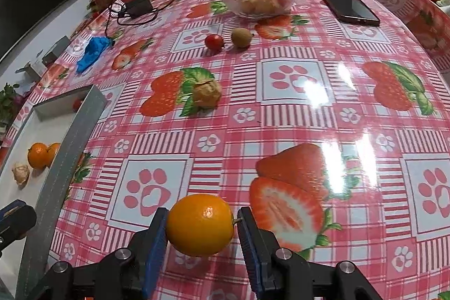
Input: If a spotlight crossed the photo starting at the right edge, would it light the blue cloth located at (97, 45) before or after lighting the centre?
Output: after
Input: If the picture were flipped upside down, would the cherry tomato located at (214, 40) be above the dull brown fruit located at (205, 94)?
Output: no
